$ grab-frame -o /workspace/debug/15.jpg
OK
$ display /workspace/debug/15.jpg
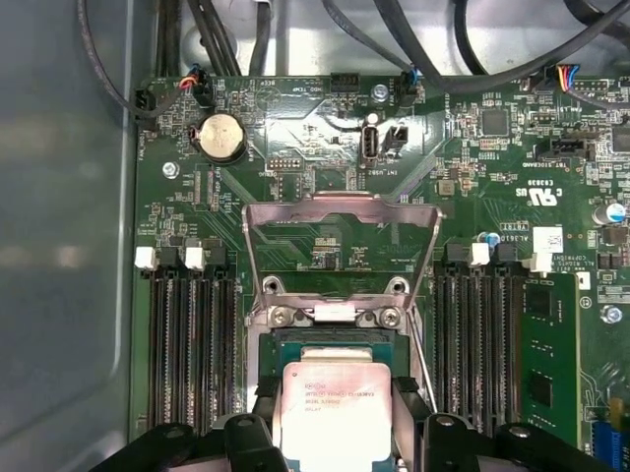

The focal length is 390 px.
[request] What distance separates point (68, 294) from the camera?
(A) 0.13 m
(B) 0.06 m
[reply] A
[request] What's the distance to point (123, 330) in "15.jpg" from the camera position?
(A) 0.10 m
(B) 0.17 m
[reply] B
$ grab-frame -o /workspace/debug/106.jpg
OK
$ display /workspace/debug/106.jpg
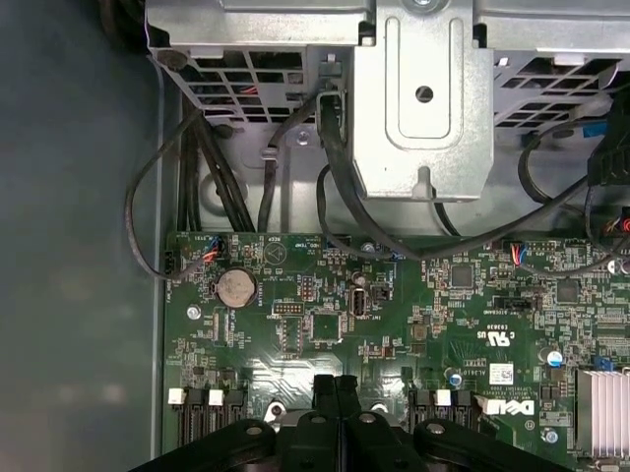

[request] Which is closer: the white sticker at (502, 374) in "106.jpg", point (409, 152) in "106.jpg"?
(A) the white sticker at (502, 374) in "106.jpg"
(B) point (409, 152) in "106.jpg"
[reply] B
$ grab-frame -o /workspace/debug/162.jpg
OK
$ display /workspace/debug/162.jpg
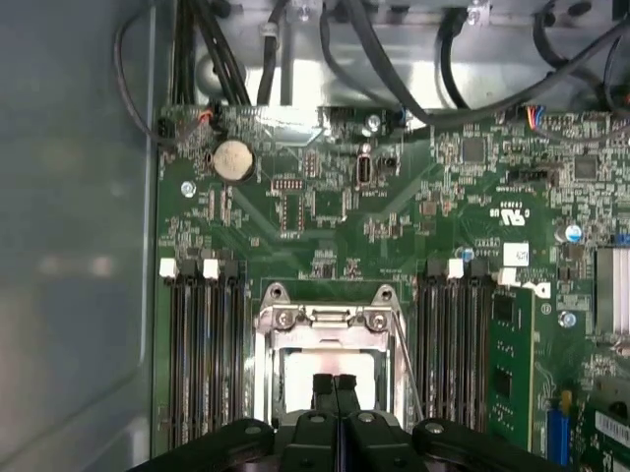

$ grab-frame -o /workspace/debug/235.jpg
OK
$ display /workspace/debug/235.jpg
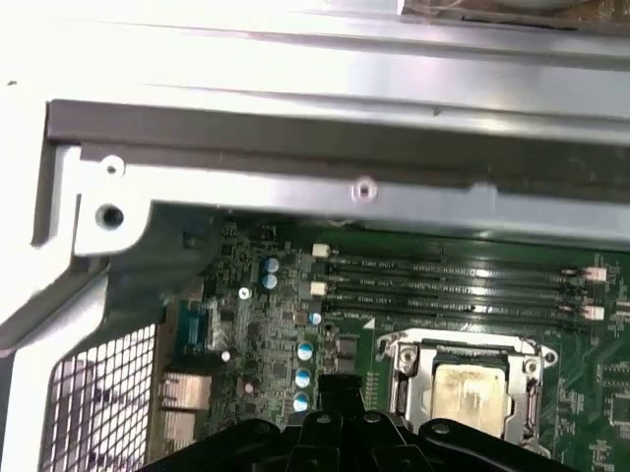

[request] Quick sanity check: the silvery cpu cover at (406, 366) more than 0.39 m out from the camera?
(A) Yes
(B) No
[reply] B
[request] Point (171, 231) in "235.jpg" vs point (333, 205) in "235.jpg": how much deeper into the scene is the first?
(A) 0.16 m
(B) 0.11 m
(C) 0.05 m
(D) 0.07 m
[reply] C
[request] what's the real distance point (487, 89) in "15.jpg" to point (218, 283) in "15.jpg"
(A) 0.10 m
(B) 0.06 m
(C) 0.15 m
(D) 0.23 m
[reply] C
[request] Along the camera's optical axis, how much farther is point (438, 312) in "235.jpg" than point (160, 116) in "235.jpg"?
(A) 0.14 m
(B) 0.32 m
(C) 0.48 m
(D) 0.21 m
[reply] A
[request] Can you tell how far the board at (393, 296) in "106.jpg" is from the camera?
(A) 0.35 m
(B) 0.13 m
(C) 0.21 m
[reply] C
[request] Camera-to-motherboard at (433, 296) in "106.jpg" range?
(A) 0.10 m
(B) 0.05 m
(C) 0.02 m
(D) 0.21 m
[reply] D
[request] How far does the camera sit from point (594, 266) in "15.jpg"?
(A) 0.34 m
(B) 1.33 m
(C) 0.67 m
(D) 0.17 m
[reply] D
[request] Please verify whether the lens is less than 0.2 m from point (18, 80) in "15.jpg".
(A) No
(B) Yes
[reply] B
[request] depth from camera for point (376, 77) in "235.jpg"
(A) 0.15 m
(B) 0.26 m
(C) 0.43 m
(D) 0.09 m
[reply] B
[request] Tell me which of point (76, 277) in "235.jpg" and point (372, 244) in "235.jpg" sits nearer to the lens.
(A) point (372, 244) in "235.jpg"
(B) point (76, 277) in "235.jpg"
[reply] B
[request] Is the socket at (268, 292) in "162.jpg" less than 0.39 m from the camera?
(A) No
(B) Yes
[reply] B
